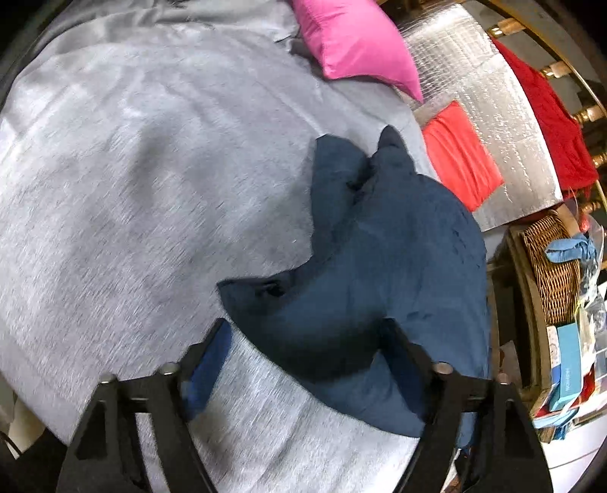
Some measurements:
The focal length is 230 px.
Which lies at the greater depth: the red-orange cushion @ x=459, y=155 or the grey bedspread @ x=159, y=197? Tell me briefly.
The red-orange cushion, I'd say.
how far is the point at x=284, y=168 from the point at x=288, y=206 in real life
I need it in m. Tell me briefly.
0.034 m or so.
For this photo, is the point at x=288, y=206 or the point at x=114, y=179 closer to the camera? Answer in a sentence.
The point at x=114, y=179 sits closer.
